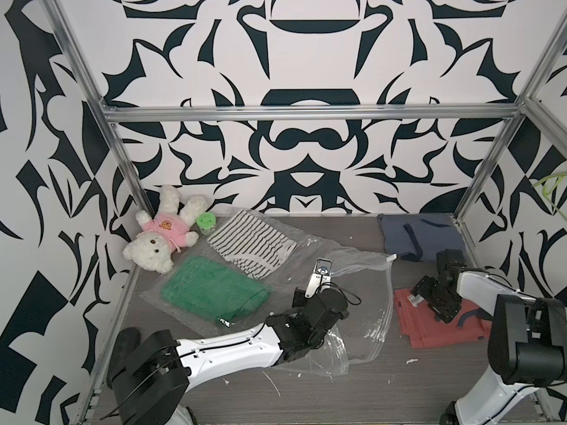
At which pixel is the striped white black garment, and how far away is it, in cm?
(260, 249), 111.5 cm
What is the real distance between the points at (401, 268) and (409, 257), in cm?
4.3
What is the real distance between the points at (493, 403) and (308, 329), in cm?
34.6
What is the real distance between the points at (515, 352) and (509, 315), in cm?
5.4
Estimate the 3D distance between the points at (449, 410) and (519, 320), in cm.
30.5
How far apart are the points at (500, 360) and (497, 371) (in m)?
0.02
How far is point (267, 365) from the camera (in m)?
0.57
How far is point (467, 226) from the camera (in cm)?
125.2
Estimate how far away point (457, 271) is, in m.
0.71
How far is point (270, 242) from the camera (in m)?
1.14
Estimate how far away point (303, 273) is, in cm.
104.6
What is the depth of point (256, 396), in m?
0.83
